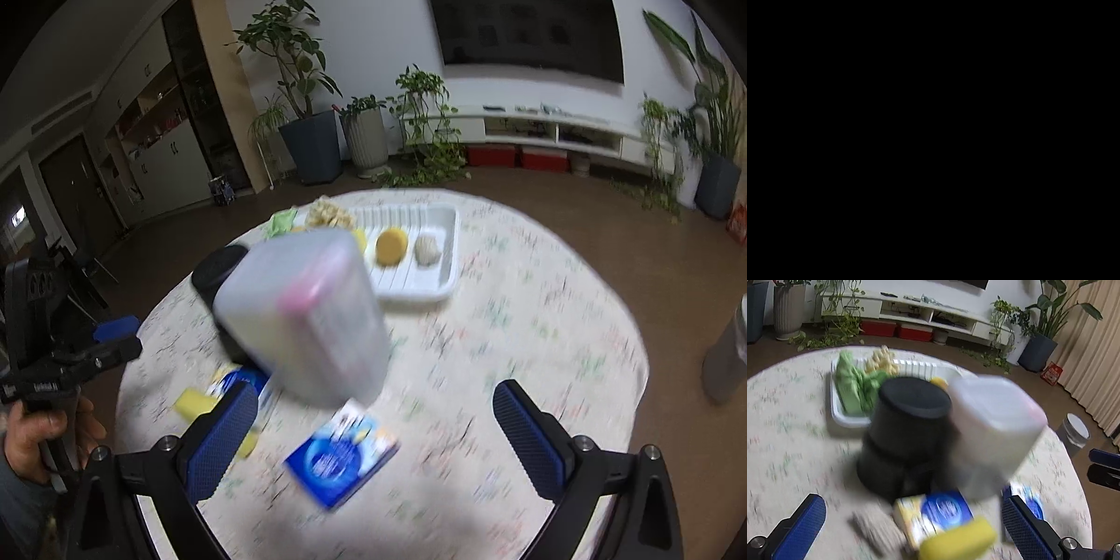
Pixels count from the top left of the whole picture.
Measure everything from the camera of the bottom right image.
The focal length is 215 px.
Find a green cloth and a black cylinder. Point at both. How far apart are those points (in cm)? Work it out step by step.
Green cloth: pixel (851, 384), depth ≈ 28.1 cm
Black cylinder: pixel (903, 436), depth ≈ 17.9 cm
Difference in the image plane ≈ 10.4 cm
Depth difference = 28.1 − 17.9 = 10.2 cm
Distance = √(difference in the image plane² + depth difference²) = √(10.4² + 10.2²) = 14.6 cm
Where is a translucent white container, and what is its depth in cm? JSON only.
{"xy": [994, 429], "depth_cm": 17.2}
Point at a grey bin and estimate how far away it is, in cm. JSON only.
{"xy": [1074, 436], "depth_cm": 93.8}
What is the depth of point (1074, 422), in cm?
98.2
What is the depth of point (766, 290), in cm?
120.5
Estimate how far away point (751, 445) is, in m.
0.22
